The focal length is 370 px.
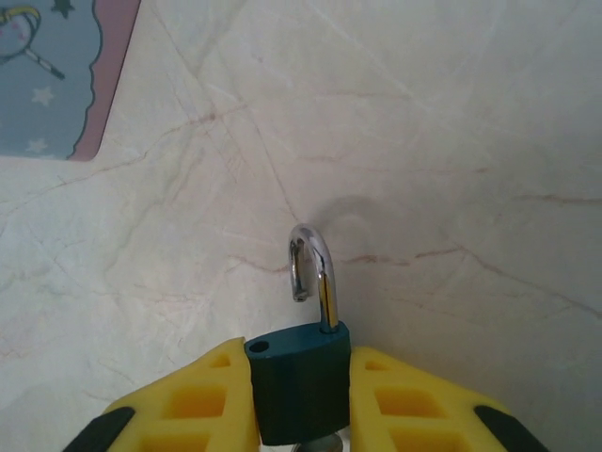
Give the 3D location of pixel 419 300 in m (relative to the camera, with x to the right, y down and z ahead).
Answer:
(0.029, 0.017, 0.088)

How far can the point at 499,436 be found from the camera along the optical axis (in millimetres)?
56

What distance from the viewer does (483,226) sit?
0.260 feet

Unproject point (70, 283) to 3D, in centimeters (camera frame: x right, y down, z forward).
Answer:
(-10.7, 2.7, 17.4)

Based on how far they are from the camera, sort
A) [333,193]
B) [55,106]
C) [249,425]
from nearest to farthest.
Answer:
1. [249,425]
2. [333,193]
3. [55,106]

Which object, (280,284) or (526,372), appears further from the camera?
(280,284)

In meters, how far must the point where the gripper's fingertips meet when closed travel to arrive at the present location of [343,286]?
0.023

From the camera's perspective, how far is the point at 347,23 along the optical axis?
0.301ft

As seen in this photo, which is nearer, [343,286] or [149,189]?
[343,286]

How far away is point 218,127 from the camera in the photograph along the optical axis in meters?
0.117

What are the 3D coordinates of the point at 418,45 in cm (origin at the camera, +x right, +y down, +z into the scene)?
(2.8, -4.1, 8.3)

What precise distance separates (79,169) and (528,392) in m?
0.178

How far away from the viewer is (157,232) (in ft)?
0.448

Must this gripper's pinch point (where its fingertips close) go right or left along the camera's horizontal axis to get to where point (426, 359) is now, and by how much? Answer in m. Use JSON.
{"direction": "right", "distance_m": 0.030}

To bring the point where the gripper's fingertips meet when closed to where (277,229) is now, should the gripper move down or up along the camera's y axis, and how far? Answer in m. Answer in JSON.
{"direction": "up", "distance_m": 0.034}

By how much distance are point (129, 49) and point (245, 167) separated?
72 mm

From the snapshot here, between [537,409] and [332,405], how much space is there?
0.140 feet

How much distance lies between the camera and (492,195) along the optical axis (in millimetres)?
78

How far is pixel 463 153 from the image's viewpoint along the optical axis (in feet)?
0.263

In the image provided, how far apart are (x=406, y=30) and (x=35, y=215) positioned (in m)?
0.193

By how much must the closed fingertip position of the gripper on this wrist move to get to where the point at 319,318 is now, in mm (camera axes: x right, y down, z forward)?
(5, -10, 10)

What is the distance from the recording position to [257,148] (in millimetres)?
109

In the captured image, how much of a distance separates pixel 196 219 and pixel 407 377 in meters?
0.083

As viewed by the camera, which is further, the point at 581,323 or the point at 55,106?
the point at 55,106

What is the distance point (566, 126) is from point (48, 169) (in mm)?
202

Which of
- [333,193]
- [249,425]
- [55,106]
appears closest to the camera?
[249,425]

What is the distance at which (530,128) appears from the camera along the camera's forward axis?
0.241 ft
